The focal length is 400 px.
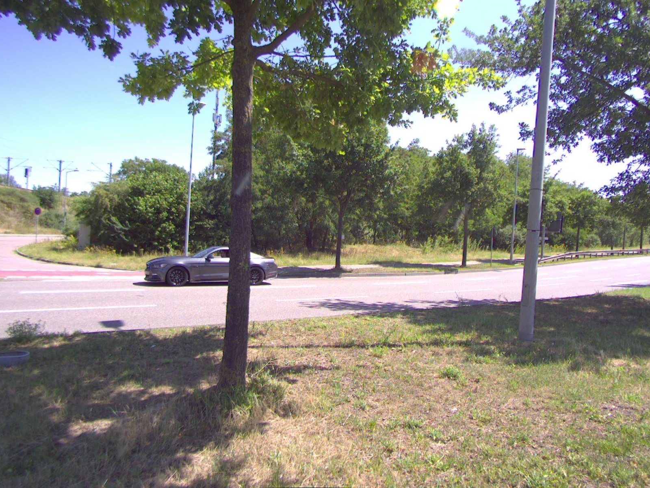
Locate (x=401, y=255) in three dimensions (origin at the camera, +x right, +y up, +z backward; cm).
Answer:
(590, -82, -3094)

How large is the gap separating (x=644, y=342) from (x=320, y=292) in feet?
25.2

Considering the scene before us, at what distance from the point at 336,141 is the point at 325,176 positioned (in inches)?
607

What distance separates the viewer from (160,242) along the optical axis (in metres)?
25.8

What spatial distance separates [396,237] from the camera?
141 feet

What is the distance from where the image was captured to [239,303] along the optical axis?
924 centimetres

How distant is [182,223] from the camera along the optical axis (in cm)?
2682

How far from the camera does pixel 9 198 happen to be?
51934mm

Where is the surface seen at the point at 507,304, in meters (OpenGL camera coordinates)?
(4.22, -1.35, -9.40)

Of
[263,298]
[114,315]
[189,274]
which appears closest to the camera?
[114,315]

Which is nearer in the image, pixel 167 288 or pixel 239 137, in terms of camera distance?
pixel 239 137

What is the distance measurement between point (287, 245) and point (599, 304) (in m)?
25.6

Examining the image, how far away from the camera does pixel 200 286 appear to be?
42.1 feet

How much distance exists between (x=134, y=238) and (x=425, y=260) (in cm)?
1989

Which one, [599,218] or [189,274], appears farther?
[599,218]

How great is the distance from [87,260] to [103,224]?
5.40 metres

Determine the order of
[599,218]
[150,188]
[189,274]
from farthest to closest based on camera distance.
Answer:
[599,218] > [150,188] > [189,274]

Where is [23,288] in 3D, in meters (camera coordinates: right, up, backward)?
(-8.31, -1.17, -10.73)

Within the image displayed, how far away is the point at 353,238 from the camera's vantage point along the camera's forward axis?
39774mm

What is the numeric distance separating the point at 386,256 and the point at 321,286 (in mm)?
16028

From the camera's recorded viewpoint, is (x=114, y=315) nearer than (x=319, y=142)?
No

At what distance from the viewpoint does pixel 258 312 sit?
26.8 ft

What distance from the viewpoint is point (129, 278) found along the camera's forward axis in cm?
1413
